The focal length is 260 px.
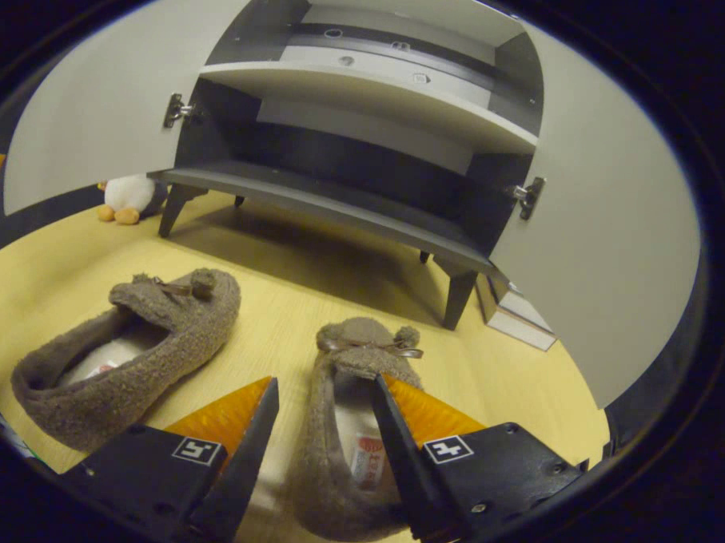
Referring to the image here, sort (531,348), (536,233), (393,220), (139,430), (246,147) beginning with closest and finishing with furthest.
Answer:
(139,430) < (536,233) < (393,220) < (531,348) < (246,147)

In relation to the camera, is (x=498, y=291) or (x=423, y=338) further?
(x=498, y=291)

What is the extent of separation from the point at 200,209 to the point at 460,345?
56.8cm

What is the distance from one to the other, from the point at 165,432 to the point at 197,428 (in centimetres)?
1.8

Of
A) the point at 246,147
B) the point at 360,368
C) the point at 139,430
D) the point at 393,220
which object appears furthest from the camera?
the point at 246,147

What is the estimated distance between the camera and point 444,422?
88 millimetres

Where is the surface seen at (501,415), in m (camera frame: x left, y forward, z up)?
(-0.171, 0.217, -0.181)

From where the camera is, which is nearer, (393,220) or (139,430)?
(139,430)

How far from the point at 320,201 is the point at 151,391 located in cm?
26.2

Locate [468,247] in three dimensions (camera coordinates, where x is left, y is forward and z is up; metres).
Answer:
(-0.146, 0.325, 0.038)

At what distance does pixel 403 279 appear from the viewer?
1.500 feet

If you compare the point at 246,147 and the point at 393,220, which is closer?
the point at 393,220

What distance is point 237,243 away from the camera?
369 millimetres

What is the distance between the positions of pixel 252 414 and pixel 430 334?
0.28 meters

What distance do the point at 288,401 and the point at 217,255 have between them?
0.26 metres

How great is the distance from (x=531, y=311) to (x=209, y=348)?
47.5cm

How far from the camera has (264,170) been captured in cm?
39.4

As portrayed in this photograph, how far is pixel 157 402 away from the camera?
0.376 feet

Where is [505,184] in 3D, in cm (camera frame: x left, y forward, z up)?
(-21.1, 30.7, 14.0)

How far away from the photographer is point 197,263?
0.29 m

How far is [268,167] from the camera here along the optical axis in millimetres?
446

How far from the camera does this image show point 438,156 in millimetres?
493

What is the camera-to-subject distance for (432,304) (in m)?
0.41
